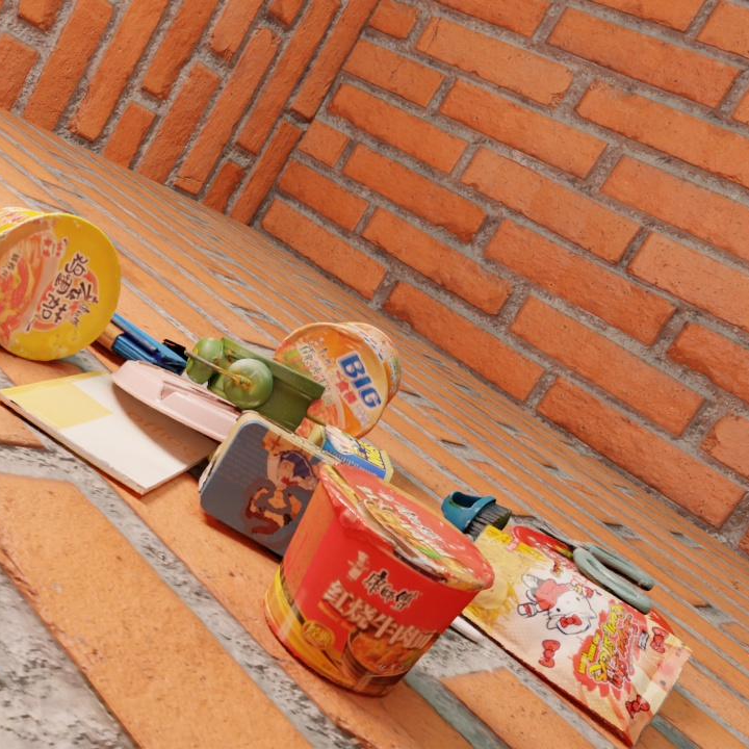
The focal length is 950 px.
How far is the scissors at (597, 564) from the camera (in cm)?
103.3
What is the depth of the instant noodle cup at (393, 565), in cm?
65.9
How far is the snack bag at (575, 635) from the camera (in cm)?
87.3
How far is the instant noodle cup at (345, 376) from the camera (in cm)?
117.4
